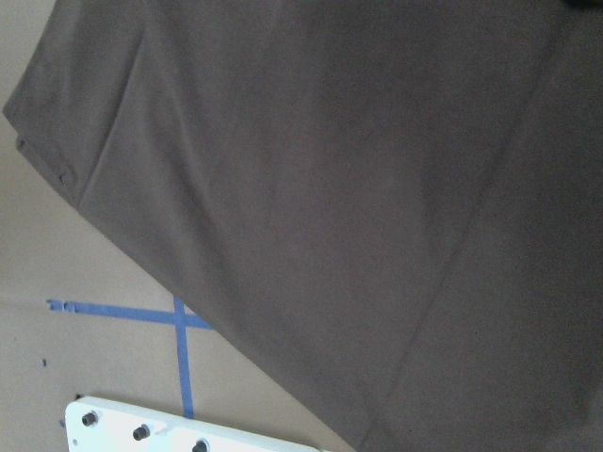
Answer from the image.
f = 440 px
Range to the point at (92, 218) in metres? Tell me briefly. It's roughly 0.360 meters from the lens.
Can you measure the point at (92, 218) to the point at (200, 276) in metres? Tell me briefly. ~0.115 meters
The point at (200, 276) is how far from the camera in metres? Tell me briefly. Roughly 0.318 meters.
I want to know how far the point at (279, 160) is from the point at (223, 248). Measure in metres. Tell me briefly. Looks like 0.075 meters.
